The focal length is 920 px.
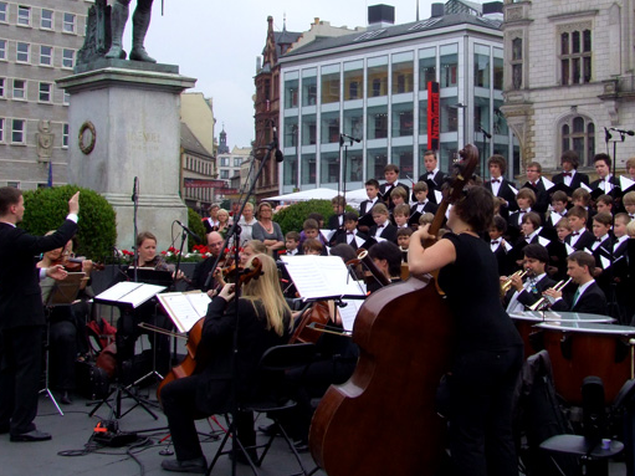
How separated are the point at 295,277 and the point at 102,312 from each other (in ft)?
17.5

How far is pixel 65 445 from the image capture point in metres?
7.81

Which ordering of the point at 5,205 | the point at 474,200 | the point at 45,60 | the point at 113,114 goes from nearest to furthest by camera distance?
the point at 474,200
the point at 5,205
the point at 113,114
the point at 45,60

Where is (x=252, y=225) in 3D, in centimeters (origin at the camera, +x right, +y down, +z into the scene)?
(-103, -20, 1470)

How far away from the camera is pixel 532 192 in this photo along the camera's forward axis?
41.6 feet

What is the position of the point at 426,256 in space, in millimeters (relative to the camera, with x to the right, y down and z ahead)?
(628, 105, 5288)

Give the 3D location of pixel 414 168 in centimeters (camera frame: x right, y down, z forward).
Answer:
(670, -482, 6330)

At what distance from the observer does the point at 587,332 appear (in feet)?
20.5

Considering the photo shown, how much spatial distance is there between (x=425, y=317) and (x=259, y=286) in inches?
67.8

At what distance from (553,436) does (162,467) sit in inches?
116

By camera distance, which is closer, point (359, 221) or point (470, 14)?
point (359, 221)

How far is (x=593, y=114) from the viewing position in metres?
48.6

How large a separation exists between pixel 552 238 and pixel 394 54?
55857 mm

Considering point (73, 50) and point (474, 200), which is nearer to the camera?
point (474, 200)

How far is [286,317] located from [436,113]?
56099 mm

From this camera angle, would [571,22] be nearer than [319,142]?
Yes

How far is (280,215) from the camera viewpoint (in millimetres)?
19752

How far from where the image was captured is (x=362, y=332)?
17.5 feet

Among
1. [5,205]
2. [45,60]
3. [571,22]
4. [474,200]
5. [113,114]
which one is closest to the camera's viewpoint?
[474,200]

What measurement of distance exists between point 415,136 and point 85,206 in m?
52.9

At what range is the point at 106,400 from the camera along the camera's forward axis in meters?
9.08

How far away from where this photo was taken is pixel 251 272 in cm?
653

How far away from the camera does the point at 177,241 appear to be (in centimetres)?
1475
